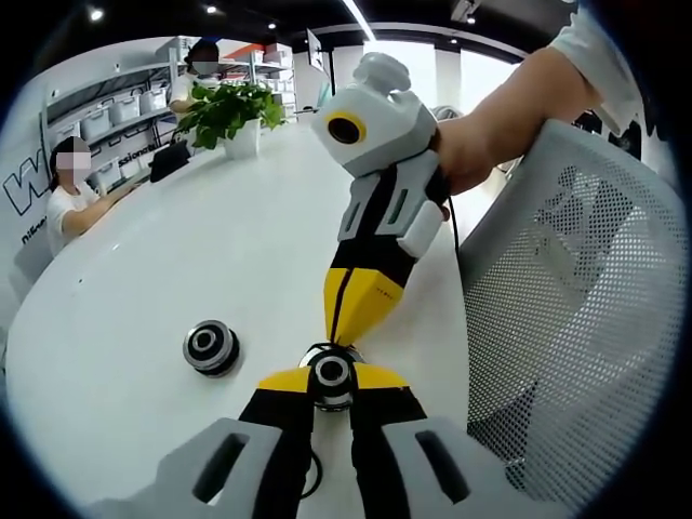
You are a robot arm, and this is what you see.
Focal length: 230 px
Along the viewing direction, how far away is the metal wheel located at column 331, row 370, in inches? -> I'd estimate 5.0 inches.
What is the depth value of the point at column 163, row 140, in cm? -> 179.2 centimetres.
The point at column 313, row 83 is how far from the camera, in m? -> Estimated at 3.918 metres.
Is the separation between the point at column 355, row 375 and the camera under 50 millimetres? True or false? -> False.
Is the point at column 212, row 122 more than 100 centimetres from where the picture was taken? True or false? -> False.
